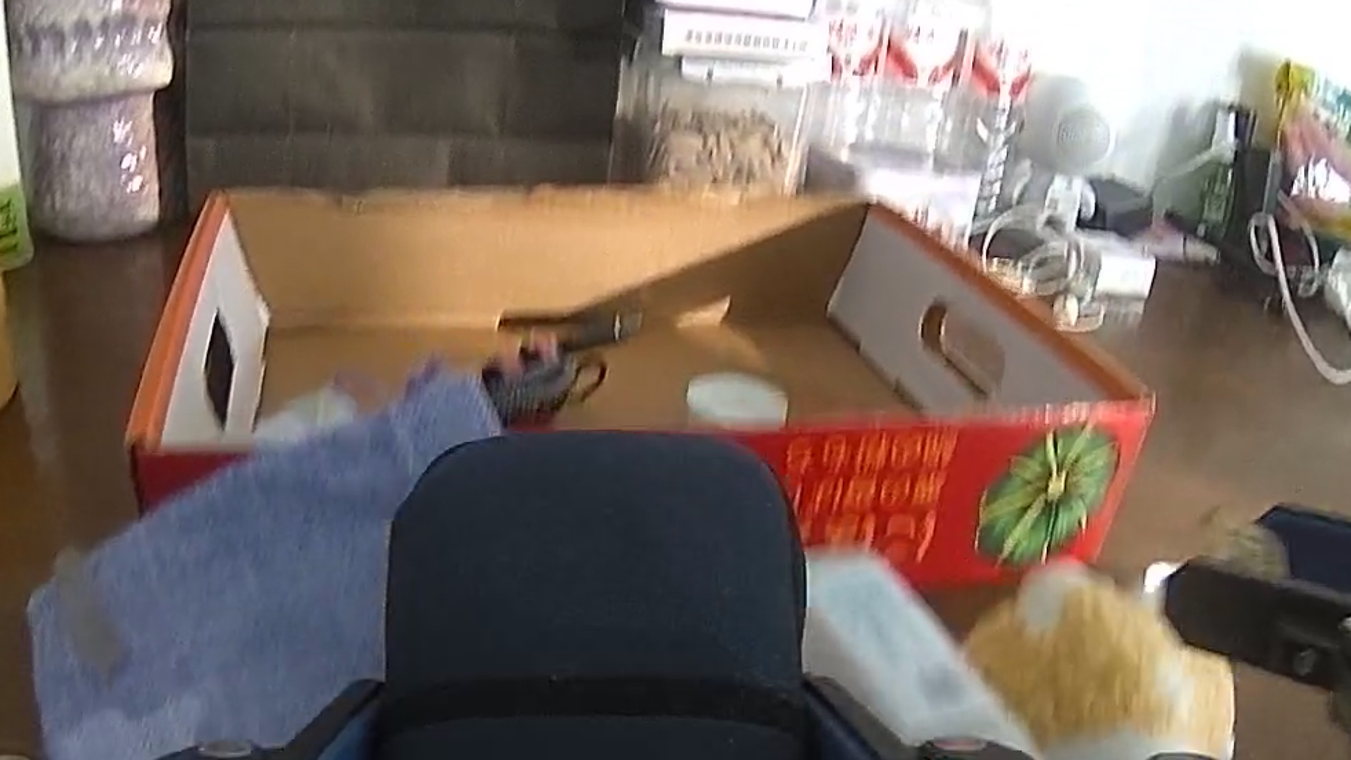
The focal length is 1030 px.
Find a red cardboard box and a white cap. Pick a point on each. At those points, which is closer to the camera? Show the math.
Red cardboard box: pixel (959, 438), depth ≈ 30.3 cm
White cap: pixel (722, 394), depth ≈ 41.6 cm
Compare the depths: 30.3 < 41.6
Answer: red cardboard box
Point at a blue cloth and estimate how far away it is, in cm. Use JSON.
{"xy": [232, 611], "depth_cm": 24.2}
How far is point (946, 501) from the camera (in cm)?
31.7
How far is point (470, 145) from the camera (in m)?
0.584
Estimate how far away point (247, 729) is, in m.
0.231
